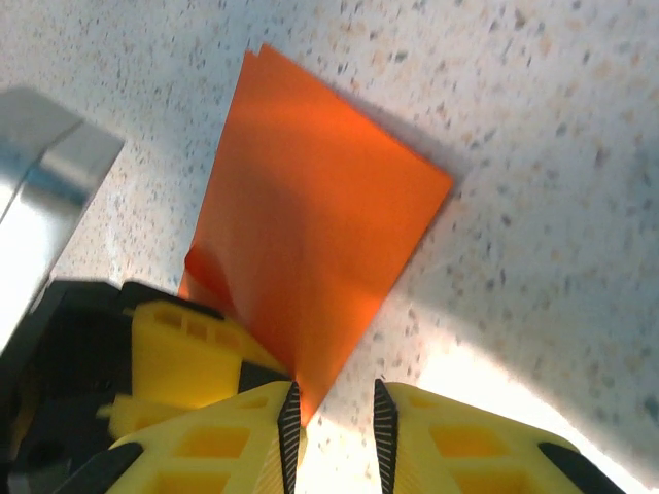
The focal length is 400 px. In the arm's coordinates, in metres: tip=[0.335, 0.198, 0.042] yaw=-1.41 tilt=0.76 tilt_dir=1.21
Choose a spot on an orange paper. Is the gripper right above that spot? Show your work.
Orange paper: pixel (319, 206)
Where the gripper would land: (410, 356)
Error right in the picture ≈ -0.033 m
Error up in the picture ≈ 0.044 m
Picture right, in the arm's axes = (cos(yaw), sin(yaw)) = (cos(-1.41), sin(-1.41)) = (0.160, -0.987)
Picture up, in the arm's axes = (-sin(yaw), cos(yaw)) = (0.987, 0.160)
Move = error right · picture right + error up · picture up = -0.033 · (0.160, -0.987) + 0.044 · (0.987, 0.160) = (0.038, 0.040) m
Goal = tip + move = (0.335, 0.198) + (0.038, 0.040) = (0.373, 0.238) m
Distance to move = √(0.038² + 0.040²) = 0.055 m
Lined up (within 0.02 m)? 0.055 ≥ 0.02, so no
